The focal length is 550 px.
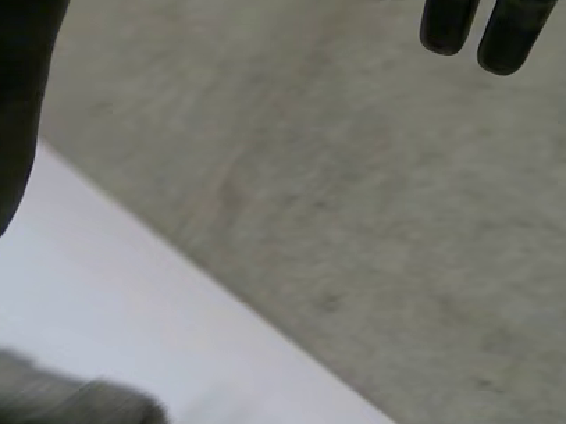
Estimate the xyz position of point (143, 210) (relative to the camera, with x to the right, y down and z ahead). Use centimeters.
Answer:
(-19.4, -0.3, 76.7)

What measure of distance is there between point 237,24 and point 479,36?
11.73 inches

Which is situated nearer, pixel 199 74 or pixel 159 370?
pixel 159 370

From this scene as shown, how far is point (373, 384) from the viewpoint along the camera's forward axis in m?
0.69

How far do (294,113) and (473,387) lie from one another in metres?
0.39

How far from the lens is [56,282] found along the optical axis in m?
0.57

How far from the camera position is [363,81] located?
0.65m

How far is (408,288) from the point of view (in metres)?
0.66

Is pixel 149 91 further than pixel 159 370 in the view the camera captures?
Yes

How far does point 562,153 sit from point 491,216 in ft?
0.33

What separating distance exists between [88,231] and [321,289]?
299mm

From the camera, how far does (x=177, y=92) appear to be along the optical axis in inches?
28.90

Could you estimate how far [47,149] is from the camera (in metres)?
0.80

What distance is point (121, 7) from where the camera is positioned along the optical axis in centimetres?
75.0

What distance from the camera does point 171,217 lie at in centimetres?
75.5

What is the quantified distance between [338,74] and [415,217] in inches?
7.71

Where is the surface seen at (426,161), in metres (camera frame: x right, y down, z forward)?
(0.168, -0.059, 0.639)

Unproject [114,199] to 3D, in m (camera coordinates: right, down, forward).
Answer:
(-0.239, -0.018, 0.780)

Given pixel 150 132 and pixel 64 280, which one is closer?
pixel 64 280

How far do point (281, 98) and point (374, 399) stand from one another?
1.290 ft

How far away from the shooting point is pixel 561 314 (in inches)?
24.00
